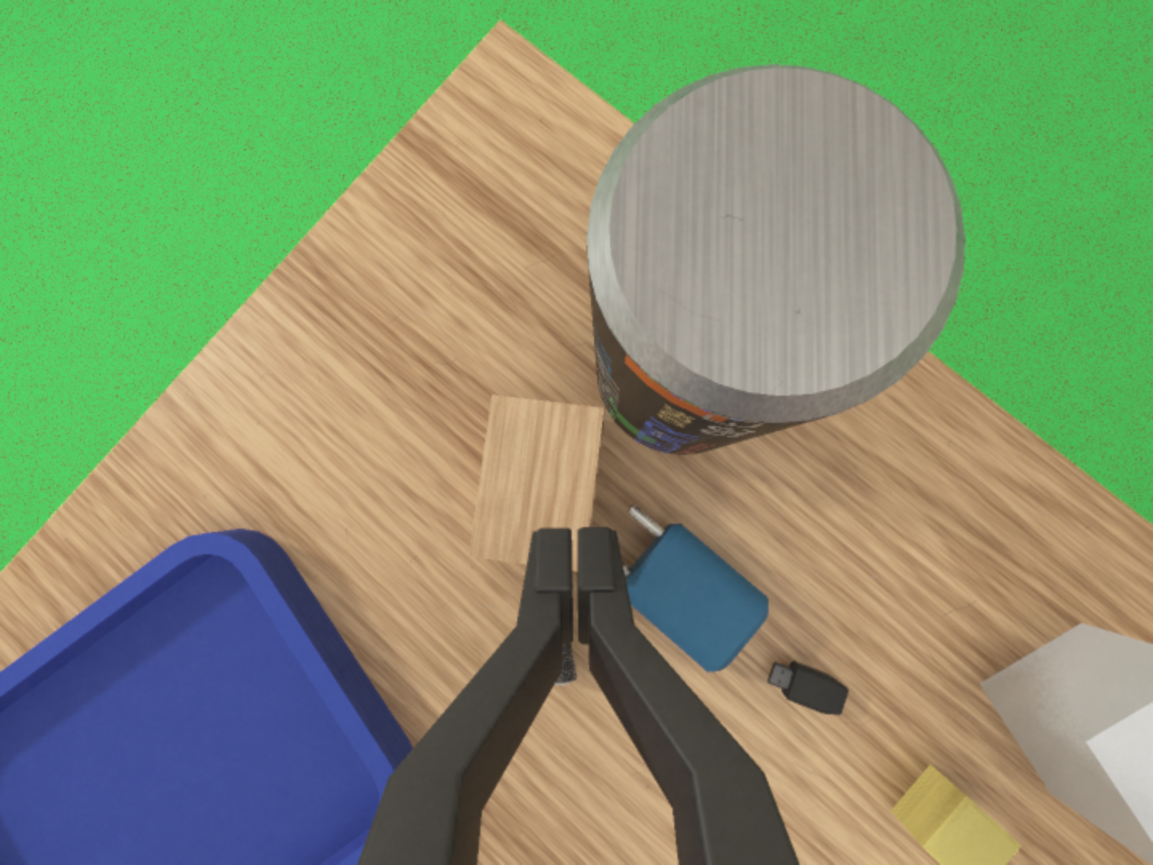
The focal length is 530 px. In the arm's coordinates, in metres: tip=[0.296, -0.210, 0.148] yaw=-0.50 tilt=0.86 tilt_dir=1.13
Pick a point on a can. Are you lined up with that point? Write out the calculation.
Can: pixel (766, 257)
Spot straight below the gripper: (584, 533)
Error right in the image ~ 0.035 m
Error up in the image ~ 0.055 m
Image right, in the arm's axes = (cos(yaw), sin(yaw)) = (cos(-0.50), sin(-0.50)) = (0.878, -0.479)
Image up, in the arm's axes = (-sin(yaw), cos(yaw)) = (0.479, 0.878)
Move = error right * image right + error up * image up = 0.035 * (0.878, -0.479) + 0.055 * (0.479, 0.878) = (0.057, 0.032) m
New position = tip + move = (0.296, -0.210) + (0.057, 0.032) = (0.353, -0.178) m
Distance to move = sqrt(0.057**2 + 0.032**2) = 0.065 m
Lined up (within 0.02 m)? 0.065 >= 0.02, so no
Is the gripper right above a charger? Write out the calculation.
Charger: pixel (694, 595)
Spot straight below the gripper: (584, 533)
Error right in the image ~ 0.037 m
Error up in the image ~ -0.022 m
Image right, in the arm's axes = (cos(yaw), sin(yaw)) = (cos(-0.50), sin(-0.50)) = (0.878, -0.479)
Image up, in the arm's axes = (-sin(yaw), cos(yaw)) = (0.479, 0.878)
Move = error right * image right + error up * image up = 0.037 * (0.878, -0.479) + (-0.022) * (0.479, 0.878) = (0.022, -0.037) m
New position = tip + move = (0.296, -0.210) + (0.022, -0.037) = (0.318, -0.247) m
Distance to move = sqrt(0.022**2 + (-0.037)**2) = 0.043 m
Lined up (within 0.02 m)? 0.043 >= 0.02, so no
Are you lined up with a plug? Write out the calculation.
Plug: pixel (809, 687)
Spot straight below the gripper: (584, 533)
Error right in the image ~ 0.080 m
Error up in the image ~ -0.057 m
Image right, in the arm's axes = (cos(yaw), sin(yaw)) = (cos(-0.50), sin(-0.50)) = (0.878, -0.479)
Image up, in the arm's axes = (-sin(yaw), cos(yaw)) = (0.479, 0.878)
Move = error right * image right + error up * image up = 0.080 * (0.878, -0.479) + (-0.057) * (0.479, 0.878) = (0.043, -0.088) m
New position = tip + move = (0.296, -0.210) + (0.043, -0.088) = (0.339, -0.298) m
Distance to move = sqrt(0.043**2 + (-0.088)**2) = 0.098 m
Lined up (within 0.02 m)? 0.098 >= 0.02, so no
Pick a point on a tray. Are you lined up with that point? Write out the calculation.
Tray: pixel (194, 723)
Spot straight below the gripper: (584, 533)
Error right in the image ~ -0.153 m
Error up in the image ~ -0.075 m
Image right, in the arm's axes = (cos(yaw), sin(yaw)) = (cos(-0.50), sin(-0.50)) = (0.878, -0.479)
Image up, in the arm's axes = (-sin(yaw), cos(yaw)) = (0.479, 0.878)
Move = error right * image right + error up * image up = -0.153 * (0.878, -0.479) + (-0.075) * (0.479, 0.878) = (-0.170, 0.007) m
New position = tip + move = (0.296, -0.210) + (-0.170, 0.007) = (0.126, -0.203) m
Distance to move = sqrt((-0.170)**2 + 0.007**2) = 0.170 m
Lined up (within 0.02 m)? 0.170 >= 0.02, so no
